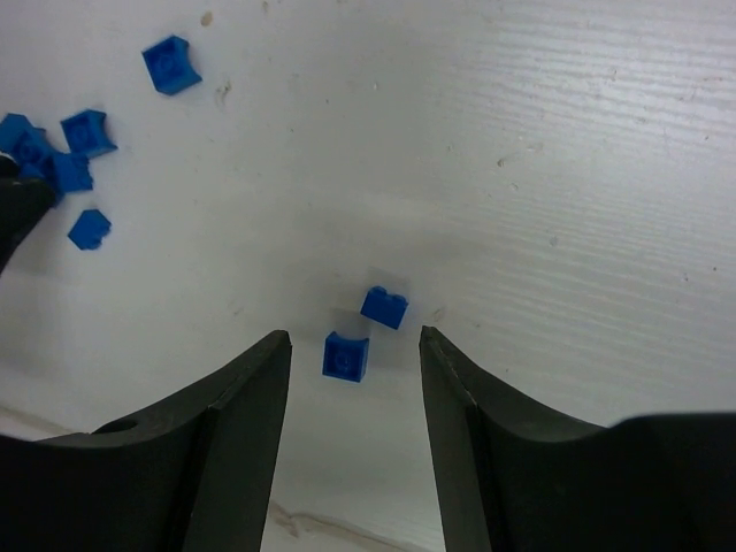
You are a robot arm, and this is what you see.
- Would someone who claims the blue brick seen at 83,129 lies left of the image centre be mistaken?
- No.
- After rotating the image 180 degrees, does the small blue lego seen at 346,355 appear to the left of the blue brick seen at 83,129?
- Yes.
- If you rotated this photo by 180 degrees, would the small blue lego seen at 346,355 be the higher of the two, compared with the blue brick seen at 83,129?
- Yes.
